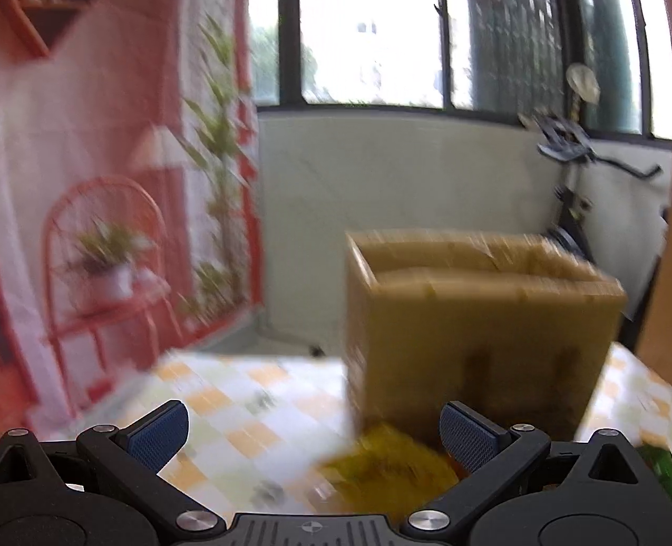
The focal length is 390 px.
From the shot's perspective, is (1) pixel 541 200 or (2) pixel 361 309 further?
(1) pixel 541 200

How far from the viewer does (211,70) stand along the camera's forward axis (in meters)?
1.139

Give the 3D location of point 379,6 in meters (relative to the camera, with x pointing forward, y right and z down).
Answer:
(1.571, 0.220, -1.288)

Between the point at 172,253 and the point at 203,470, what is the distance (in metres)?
0.857

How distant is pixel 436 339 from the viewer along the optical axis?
1.100 ft

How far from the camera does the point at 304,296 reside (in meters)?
1.808

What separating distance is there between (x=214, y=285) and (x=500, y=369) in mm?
1106

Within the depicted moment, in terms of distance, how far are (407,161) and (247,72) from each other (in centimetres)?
76.6

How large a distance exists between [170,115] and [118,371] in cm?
74.8

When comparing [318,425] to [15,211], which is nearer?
[318,425]

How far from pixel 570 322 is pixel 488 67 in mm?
1812

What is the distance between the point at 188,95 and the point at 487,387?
114.2cm

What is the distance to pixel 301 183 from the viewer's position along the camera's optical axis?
1.670 metres

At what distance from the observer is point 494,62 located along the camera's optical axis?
5.504 ft

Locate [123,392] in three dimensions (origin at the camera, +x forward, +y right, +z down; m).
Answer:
(0.959, -0.598, 0.327)

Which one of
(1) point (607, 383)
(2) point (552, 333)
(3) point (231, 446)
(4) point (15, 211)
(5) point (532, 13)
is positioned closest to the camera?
(2) point (552, 333)

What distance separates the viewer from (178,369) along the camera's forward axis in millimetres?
582

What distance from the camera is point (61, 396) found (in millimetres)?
768

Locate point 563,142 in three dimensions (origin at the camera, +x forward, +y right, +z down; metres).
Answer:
(1.282, 0.874, -0.524)

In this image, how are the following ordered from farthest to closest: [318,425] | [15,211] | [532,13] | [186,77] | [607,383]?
[532,13] → [186,77] → [15,211] → [607,383] → [318,425]

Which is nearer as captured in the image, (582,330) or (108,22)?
(582,330)

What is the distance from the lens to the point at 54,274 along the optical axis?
2.466 ft

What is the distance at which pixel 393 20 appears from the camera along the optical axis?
1.597 m
